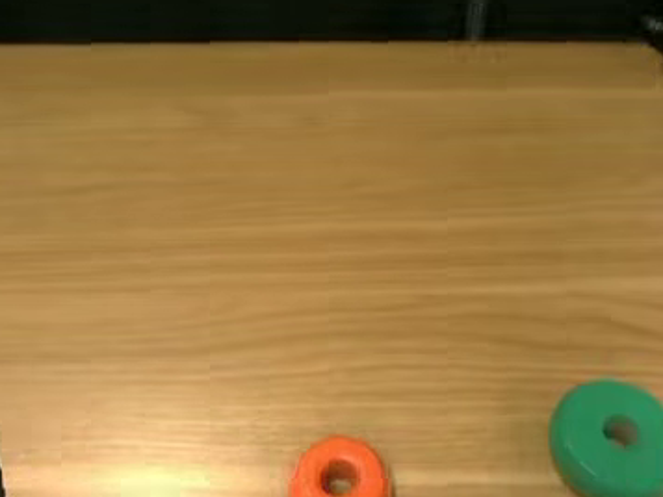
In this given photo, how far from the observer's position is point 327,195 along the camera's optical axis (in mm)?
453

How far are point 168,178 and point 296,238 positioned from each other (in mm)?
99

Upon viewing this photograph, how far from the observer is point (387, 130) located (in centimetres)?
49.4

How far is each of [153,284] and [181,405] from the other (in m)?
0.079

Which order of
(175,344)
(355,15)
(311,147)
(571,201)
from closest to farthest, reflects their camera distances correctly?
(175,344) < (571,201) < (311,147) < (355,15)

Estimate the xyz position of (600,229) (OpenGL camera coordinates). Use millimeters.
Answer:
(161, 12, -433)

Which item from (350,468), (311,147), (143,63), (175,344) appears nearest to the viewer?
(350,468)

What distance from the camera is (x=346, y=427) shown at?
1.148ft

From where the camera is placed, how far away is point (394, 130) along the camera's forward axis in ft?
1.620

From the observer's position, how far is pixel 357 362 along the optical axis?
373mm

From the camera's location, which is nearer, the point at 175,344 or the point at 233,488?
the point at 233,488

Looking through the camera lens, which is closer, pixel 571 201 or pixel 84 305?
pixel 84 305

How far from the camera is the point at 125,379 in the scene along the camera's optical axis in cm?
36.7

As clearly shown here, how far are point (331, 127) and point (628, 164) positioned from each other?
0.198m

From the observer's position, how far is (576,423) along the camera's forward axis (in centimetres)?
32.9

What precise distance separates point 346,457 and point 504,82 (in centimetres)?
32.2

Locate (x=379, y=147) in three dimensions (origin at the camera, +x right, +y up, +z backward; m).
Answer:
(0.032, 0.068, -0.482)

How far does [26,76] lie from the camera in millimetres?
538

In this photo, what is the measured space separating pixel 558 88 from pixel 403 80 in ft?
0.369

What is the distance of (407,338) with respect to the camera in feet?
1.256

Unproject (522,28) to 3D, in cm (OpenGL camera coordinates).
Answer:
(17.3, 19.9, -64.6)

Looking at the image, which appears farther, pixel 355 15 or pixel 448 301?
pixel 355 15

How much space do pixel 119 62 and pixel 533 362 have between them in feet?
1.240
